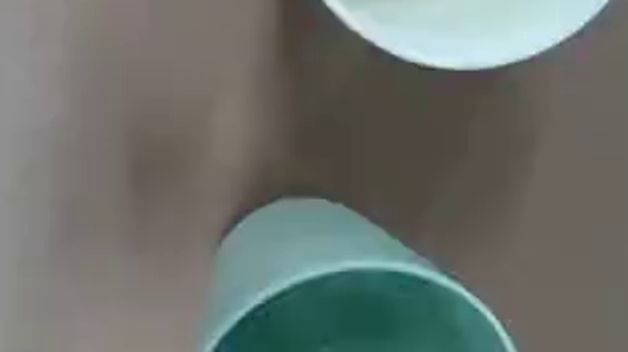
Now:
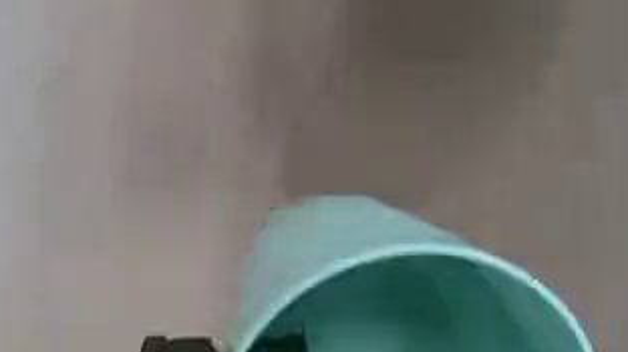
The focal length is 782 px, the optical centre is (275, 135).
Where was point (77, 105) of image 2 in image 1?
[19, 281]
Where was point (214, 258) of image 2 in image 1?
out of view
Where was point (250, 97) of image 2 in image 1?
[200, 262]
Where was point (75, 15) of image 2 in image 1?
[11, 191]
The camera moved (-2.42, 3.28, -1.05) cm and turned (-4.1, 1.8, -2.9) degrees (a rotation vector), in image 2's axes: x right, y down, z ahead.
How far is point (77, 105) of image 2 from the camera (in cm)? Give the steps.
Same point in image 1: (19, 281)
Lens distortion: small
With the camera's turn undone = (19, 281) rotated by (4.1, -1.8, 2.9) degrees = (-11, 211)
Disparity in y = 211 - 105 = 106 px
Pixels from centre = 211 - 135 = 76 px
Depth = (focal length × move down - pixels from centre × move ahead) / disparity = (782 × 3.28 - 76 × (-1.05)) / 106 = (2564.96 - (-79.8)) / 106 = 2644.76 / 106 = 25.0 cm
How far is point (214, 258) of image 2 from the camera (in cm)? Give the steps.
Same point in image 1: out of view, so can't triangulate
Depth ≈ 26.7 cm
